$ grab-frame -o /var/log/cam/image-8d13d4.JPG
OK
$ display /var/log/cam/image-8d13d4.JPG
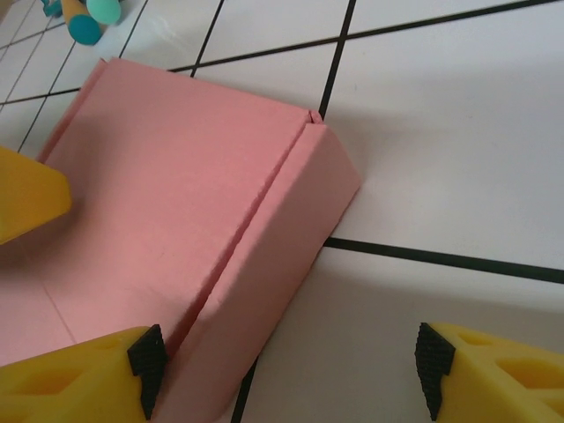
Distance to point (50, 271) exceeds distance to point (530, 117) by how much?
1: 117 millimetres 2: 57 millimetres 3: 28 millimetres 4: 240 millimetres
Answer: 3: 28 millimetres
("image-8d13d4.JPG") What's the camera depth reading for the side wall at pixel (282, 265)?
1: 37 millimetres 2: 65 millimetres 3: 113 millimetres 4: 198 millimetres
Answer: 3: 113 millimetres
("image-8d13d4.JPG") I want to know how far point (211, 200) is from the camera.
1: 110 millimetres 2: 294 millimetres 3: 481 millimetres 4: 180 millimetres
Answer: 1: 110 millimetres
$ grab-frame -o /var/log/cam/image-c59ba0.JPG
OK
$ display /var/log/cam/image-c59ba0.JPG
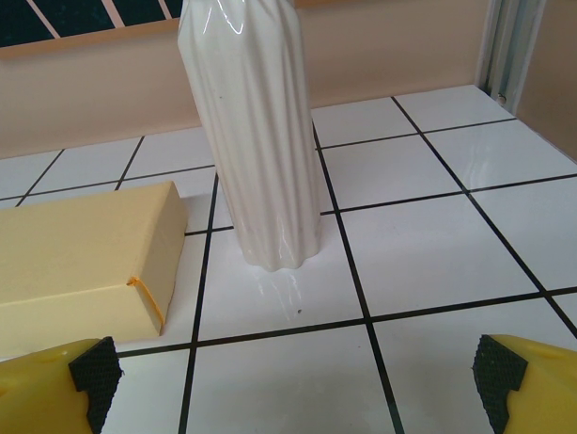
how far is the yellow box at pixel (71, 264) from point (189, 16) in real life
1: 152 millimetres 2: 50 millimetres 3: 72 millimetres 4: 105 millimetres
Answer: 1: 152 millimetres
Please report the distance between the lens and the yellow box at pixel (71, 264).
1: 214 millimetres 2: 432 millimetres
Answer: 1: 214 millimetres
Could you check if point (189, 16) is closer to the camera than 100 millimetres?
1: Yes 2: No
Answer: 2: No
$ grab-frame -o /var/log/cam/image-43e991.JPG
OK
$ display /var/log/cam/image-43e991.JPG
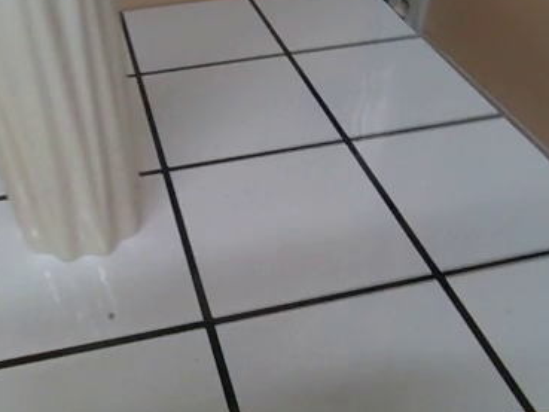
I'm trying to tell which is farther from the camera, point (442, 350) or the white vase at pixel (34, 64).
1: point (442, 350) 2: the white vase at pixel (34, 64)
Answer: 1: point (442, 350)
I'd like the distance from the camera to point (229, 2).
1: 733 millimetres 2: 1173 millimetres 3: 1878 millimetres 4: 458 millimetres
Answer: 4: 458 millimetres
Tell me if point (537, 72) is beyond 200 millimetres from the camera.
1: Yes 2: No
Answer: 1: Yes
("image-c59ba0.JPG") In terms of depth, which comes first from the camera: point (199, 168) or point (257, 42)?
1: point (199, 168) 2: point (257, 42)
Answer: 2: point (257, 42)
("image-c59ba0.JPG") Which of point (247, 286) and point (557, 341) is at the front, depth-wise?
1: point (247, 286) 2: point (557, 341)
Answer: 2: point (557, 341)
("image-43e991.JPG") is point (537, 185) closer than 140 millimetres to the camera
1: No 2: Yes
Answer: 1: No
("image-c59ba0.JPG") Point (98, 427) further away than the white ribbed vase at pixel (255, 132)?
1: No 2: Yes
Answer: 1: No
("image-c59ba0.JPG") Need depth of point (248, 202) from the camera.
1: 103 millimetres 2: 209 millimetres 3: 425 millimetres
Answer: 2: 209 millimetres
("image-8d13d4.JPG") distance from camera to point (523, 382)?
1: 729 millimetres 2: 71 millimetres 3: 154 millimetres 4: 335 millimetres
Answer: 2: 71 millimetres
